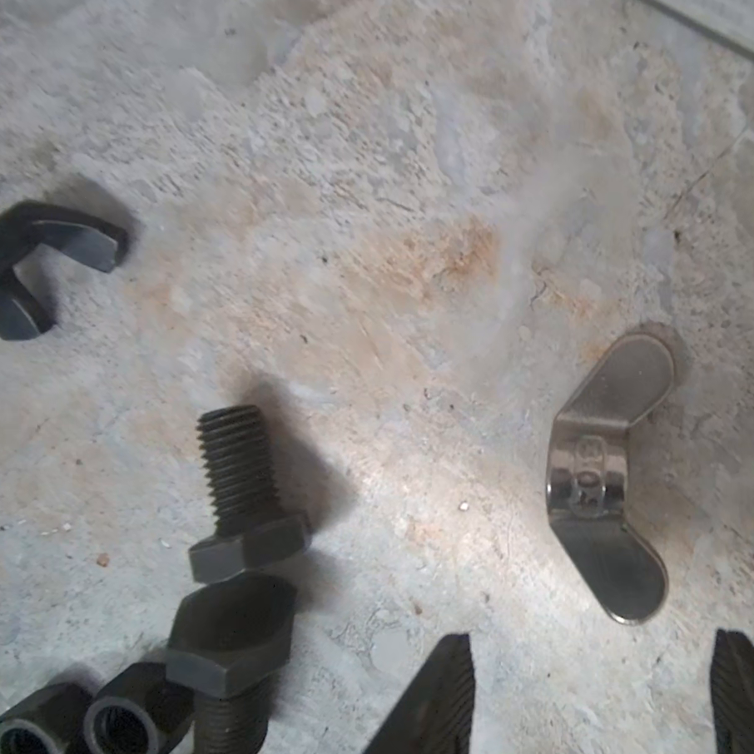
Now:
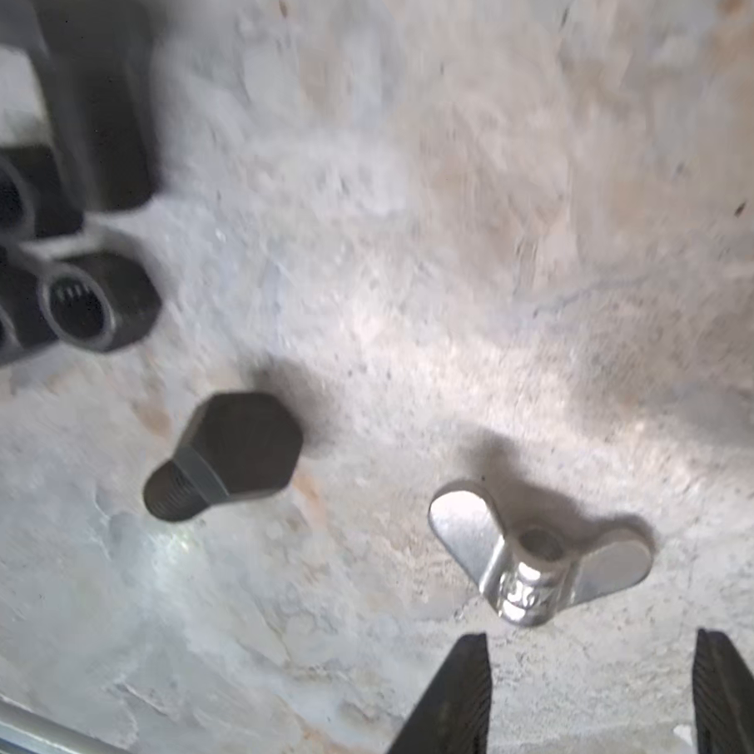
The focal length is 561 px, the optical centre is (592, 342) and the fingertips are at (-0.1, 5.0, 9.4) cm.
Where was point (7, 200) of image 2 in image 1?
[135, 736]
